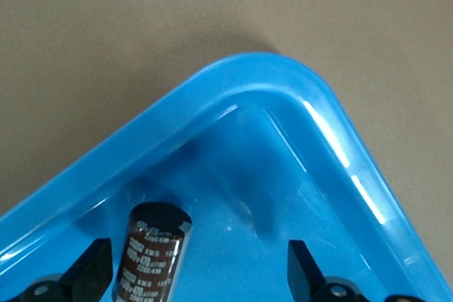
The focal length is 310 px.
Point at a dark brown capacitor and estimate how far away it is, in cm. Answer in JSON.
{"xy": [153, 257], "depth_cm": 13.2}
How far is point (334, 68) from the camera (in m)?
0.143
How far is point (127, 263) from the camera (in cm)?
13.6
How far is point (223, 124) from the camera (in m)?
0.146
